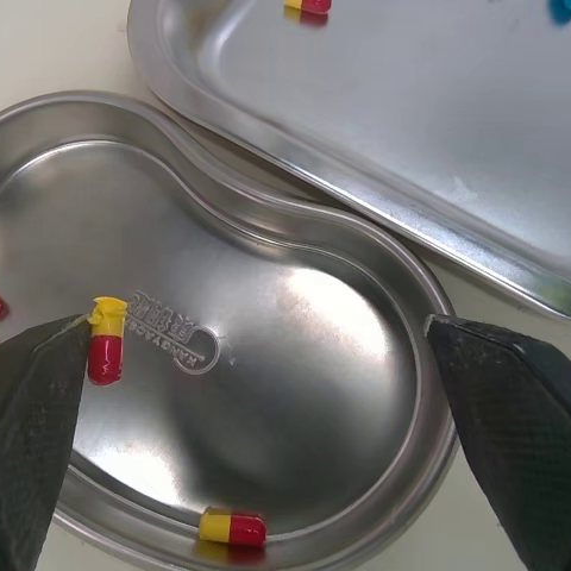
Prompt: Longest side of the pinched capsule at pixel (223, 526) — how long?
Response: 1.9cm

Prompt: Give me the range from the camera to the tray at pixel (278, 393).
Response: 14.8cm

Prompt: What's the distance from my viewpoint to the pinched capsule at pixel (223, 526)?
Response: 13.2cm

